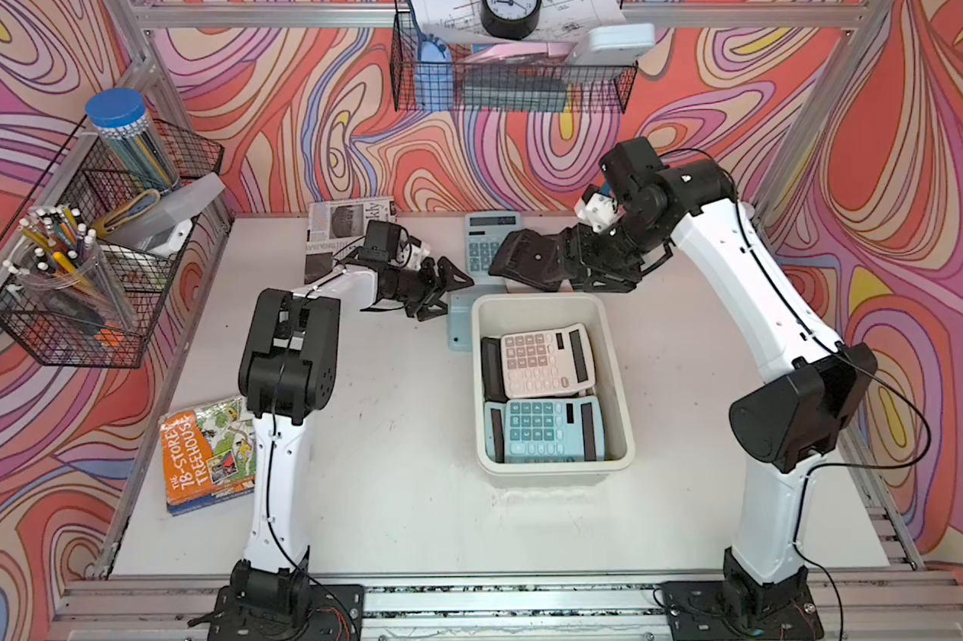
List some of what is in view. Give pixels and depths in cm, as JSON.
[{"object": "black wire back basket", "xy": [427, 77], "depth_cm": 80.9}, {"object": "blue lid pencil jar", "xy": [121, 115], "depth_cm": 70.3}, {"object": "white box in side basket", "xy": [163, 229], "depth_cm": 73.8}, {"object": "black wire side basket", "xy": [83, 272], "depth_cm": 62.6}, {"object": "white device in basket", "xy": [612, 43], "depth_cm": 71.1}, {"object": "black round clock", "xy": [512, 1], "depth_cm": 79.9}]
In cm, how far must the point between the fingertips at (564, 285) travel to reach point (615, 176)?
19.5
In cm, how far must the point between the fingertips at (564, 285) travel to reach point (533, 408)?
20.6
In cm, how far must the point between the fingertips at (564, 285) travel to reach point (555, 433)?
22.6
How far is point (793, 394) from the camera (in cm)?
47.9
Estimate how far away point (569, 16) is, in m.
0.84
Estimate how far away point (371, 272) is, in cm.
80.7
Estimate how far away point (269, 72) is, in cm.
100.3
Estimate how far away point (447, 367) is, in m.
1.00
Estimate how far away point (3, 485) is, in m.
0.68
